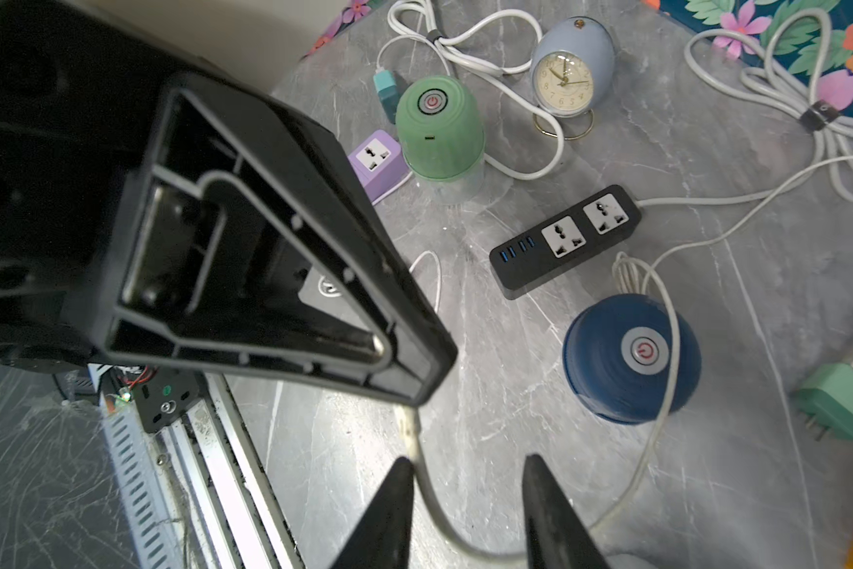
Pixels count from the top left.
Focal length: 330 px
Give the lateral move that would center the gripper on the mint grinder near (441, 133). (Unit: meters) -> Left: 0.020 m.
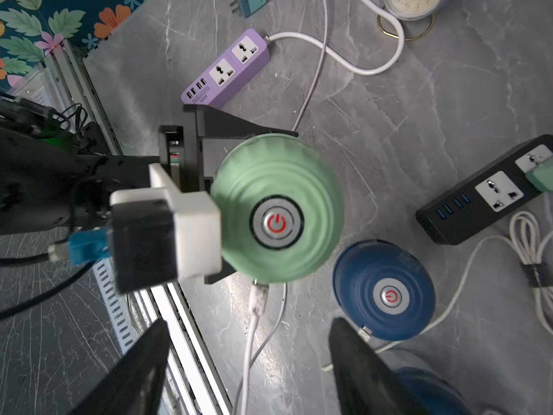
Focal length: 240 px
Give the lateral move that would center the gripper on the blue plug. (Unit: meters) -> Left: 0.068 m.
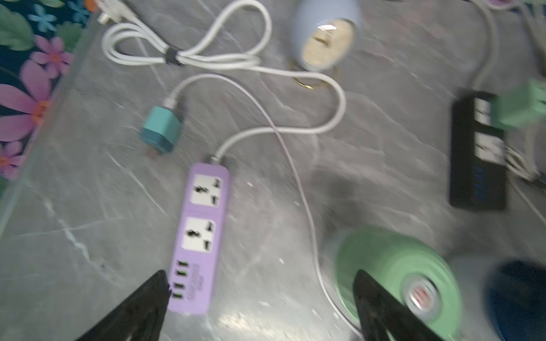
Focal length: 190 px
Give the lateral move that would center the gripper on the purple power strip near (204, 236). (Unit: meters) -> Left: 0.070 m.
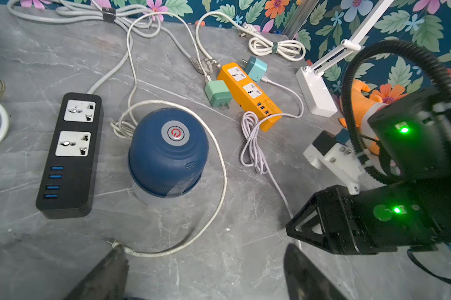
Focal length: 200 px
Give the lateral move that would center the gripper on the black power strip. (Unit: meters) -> Left: 0.169 m.
